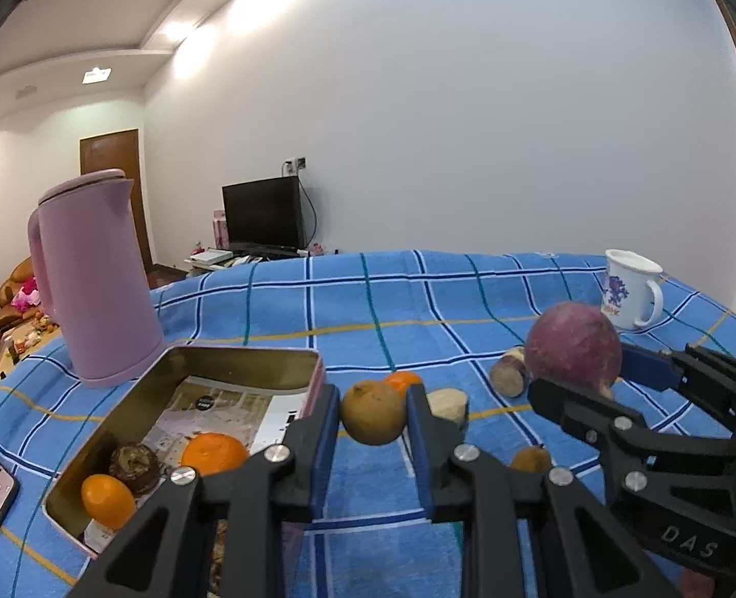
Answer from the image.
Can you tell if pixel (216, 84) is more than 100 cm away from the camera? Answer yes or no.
Yes.

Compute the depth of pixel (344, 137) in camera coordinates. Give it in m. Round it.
1.56 m.

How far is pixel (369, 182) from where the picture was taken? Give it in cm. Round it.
158 cm.

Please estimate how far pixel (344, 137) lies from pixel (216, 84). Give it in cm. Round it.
155 cm.

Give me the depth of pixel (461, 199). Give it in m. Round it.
1.36 m.

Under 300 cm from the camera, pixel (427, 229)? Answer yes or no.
Yes.

